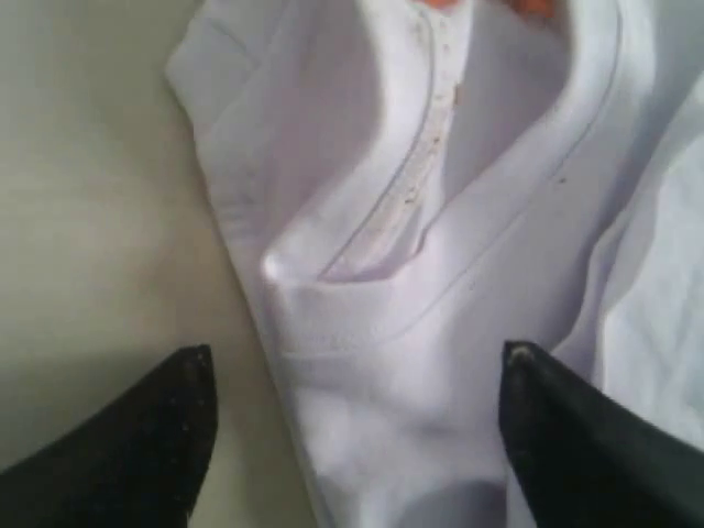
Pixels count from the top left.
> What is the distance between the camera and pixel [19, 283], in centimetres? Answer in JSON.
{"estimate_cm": 11.6}
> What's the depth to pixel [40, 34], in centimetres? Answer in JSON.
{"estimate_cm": 12.0}
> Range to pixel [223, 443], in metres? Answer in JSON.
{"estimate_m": 0.134}
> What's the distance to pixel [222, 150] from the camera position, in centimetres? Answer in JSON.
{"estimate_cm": 13.0}
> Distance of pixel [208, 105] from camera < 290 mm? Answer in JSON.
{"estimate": true}
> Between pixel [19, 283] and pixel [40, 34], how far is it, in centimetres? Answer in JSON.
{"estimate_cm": 5.4}
